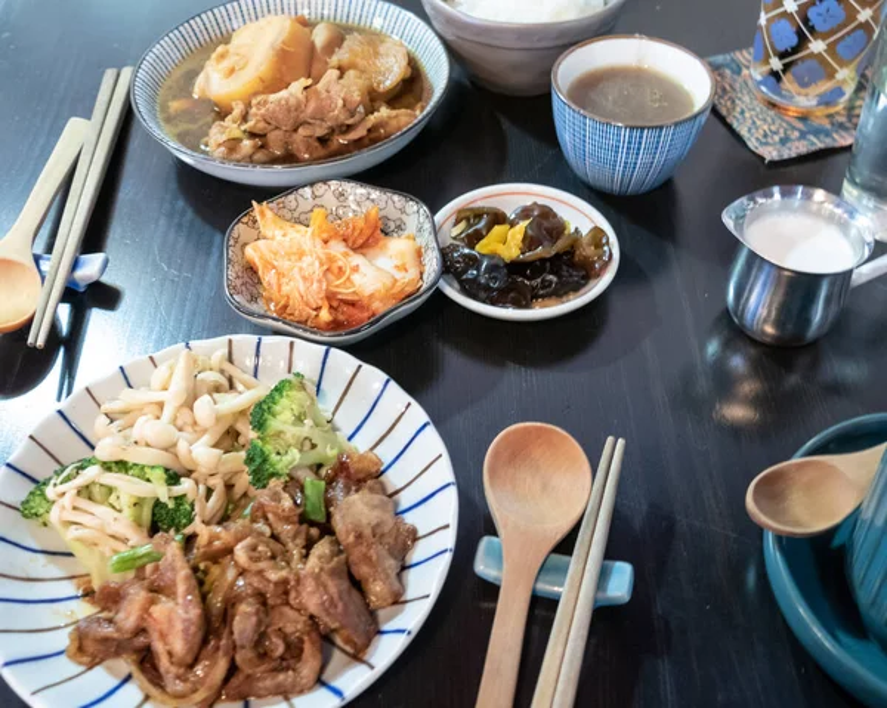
The blue and white teacup at 629,141 is roughly 8.4 cm across.
The wooden chopstick at 82,197 is at a depth of 61.0 cm.
Measured across, the patterned ceramic dish at 337,207 comes to 10.8 cm.
In this image, the depth of the blue and white teacup at 629,141 is roughly 58.8 cm.
